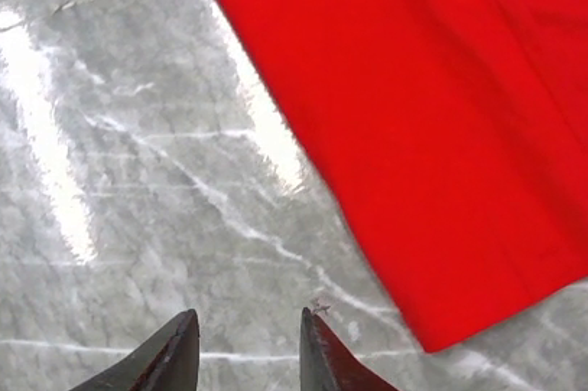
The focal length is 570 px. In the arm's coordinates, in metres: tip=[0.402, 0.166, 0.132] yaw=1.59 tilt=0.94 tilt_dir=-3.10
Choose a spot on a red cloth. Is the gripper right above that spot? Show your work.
Red cloth: pixel (494, 80)
Spot straight below the gripper: (267, 312)
Offset right in the image ≈ 0.106 m
Offset up in the image ≈ 0.108 m
Image right, in the arm's axes = (cos(yaw), sin(yaw)) = (cos(1.59), sin(1.59)) = (-0.019, 1.000)
Image up, in the arm's axes = (-sin(yaw), cos(yaw)) = (-1.000, -0.019)
Move = offset right · image right + offset up · image up = 0.106 · (-0.019, 1.000) + 0.108 · (-1.000, -0.019) = (-0.110, 0.104) m
Goal = tip + move = (0.402, 0.166) + (-0.110, 0.104) = (0.292, 0.270) m
Length of the move = √((-0.110)² + 0.104²) = 0.151 m
Lined up (within 0.02 m)? 0.151 ≥ 0.02, so no
